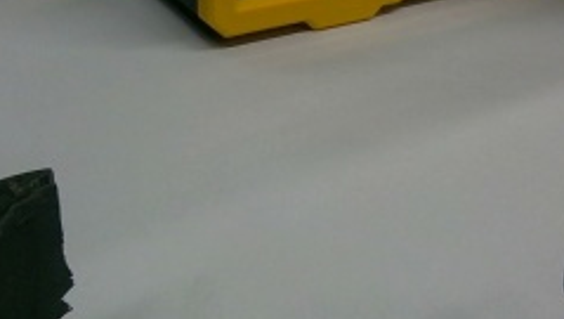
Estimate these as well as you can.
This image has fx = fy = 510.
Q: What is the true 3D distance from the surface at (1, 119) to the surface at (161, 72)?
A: 3.4 inches
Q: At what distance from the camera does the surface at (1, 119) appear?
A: 9.4 inches
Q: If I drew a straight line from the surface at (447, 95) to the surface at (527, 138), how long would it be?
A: 1.9 inches
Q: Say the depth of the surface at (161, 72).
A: 11.2 inches
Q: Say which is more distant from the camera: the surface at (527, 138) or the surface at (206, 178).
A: The surface at (527, 138)
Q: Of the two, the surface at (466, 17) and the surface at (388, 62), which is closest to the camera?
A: The surface at (388, 62)
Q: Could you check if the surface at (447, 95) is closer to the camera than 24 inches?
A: Yes
